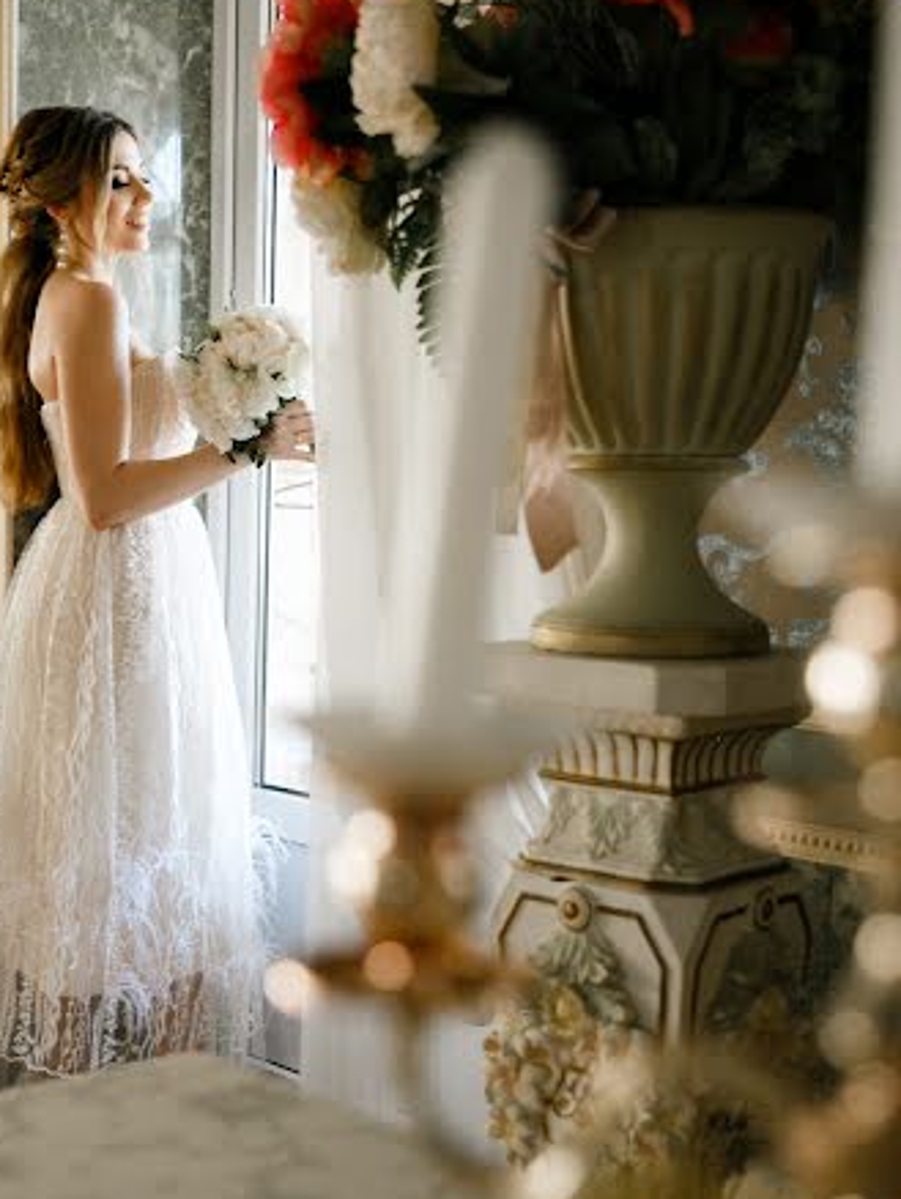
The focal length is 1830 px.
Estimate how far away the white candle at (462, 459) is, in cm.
38.1
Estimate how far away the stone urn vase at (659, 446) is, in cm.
151.3
